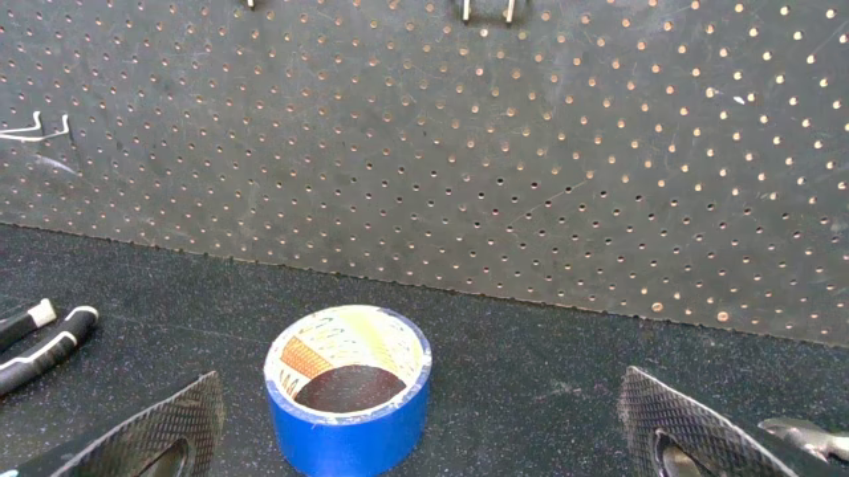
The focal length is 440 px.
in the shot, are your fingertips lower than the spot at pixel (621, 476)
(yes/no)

no

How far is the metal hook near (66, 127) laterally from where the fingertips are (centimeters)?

left: 32.2 centimeters

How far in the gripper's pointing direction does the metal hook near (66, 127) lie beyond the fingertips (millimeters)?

306 millimeters

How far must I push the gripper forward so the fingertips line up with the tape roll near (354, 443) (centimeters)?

6.6 centimeters

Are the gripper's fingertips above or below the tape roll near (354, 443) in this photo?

above

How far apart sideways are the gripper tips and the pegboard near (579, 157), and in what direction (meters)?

right: 0.106 meters

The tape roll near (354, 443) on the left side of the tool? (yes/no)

yes

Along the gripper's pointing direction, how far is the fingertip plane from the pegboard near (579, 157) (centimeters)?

22.6 centimeters

